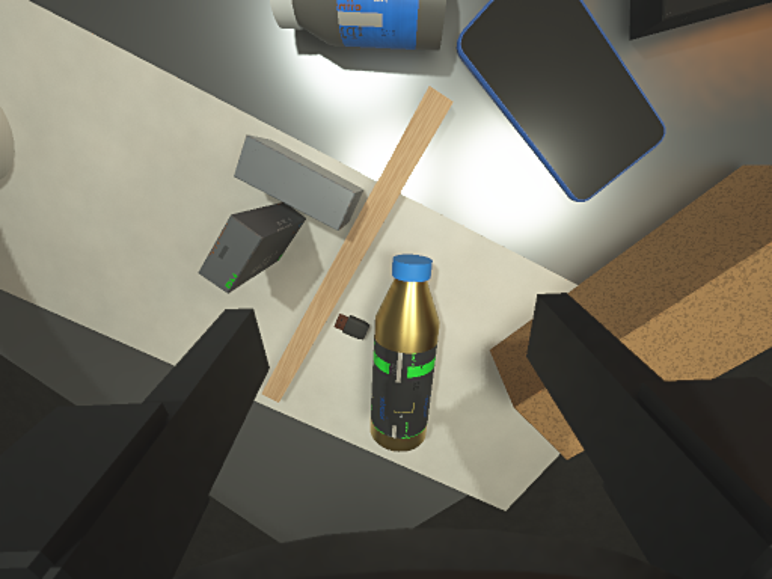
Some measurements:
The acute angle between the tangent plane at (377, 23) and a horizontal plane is 47°.
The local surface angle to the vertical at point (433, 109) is 90°.
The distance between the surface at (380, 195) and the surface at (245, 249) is 0.105m.
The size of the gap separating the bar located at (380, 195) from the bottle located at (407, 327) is 0.022m.
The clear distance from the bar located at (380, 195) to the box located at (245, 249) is 0.037m.
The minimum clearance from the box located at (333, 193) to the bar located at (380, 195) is 0.005m.
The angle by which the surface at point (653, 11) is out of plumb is 0°.
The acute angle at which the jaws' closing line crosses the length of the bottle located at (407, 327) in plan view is 84°.
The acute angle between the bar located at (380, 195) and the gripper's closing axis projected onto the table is 56°.
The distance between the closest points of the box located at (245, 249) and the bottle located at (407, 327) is 0.077m.
